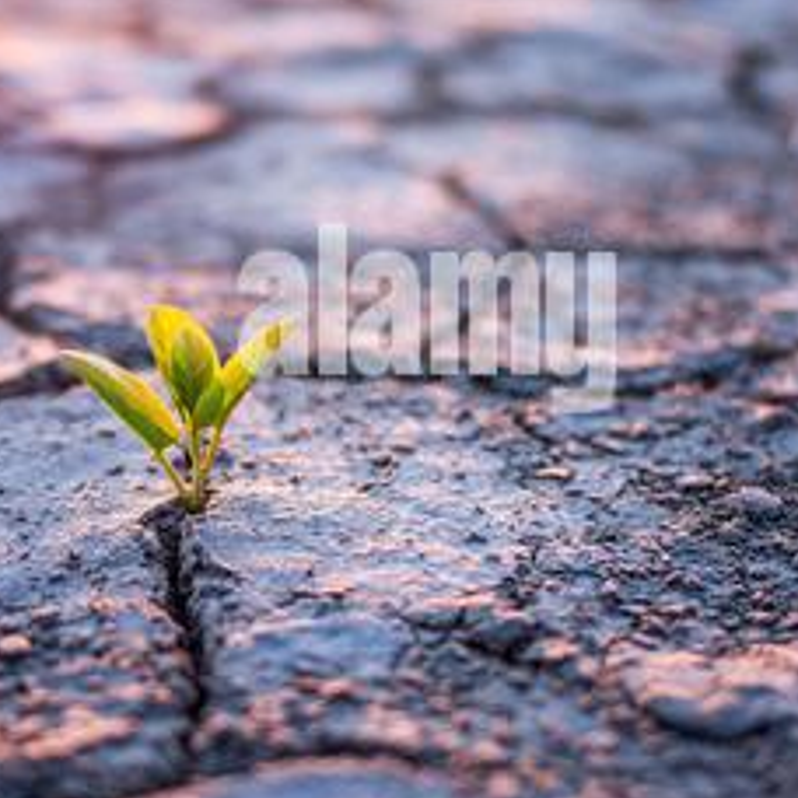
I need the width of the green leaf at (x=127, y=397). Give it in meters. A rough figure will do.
0.01 meters

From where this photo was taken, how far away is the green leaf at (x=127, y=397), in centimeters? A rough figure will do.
57 centimeters

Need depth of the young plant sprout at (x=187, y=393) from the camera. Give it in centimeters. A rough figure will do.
59 centimeters

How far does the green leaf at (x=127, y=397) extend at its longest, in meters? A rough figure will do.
0.04 meters

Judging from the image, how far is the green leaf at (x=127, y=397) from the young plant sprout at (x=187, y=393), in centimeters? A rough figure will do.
2 centimeters

